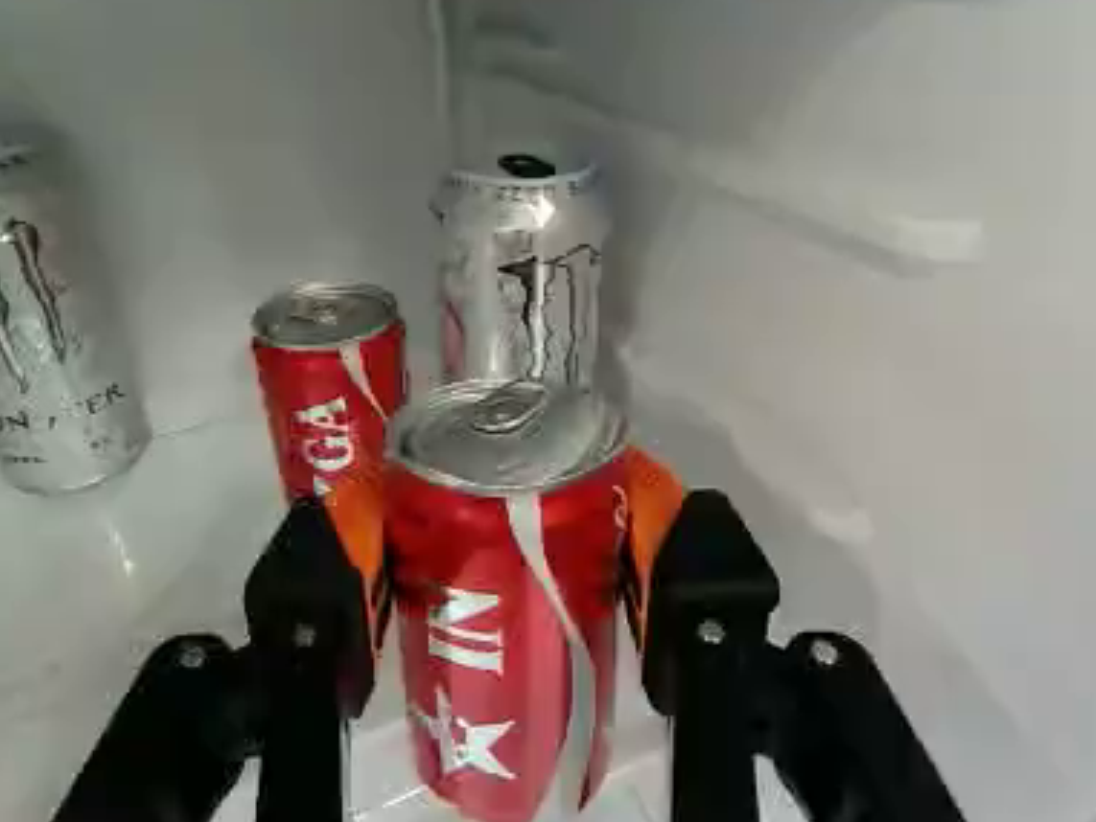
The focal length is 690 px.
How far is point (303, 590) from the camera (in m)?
0.134
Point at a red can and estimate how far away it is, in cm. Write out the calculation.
Position in the image: (323, 340)
Opposite edges: (266, 398), (404, 370)
Size in pixels = sqrt((404 - 266)**2 + (398 - 370)**2) = 141 px
Actual size ~ 5.0 cm
Distance = focal length * actual size / size in pixels = 690 * 5.0 / 141 = 24.5 cm
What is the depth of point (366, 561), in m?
0.150
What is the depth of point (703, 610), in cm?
13.2
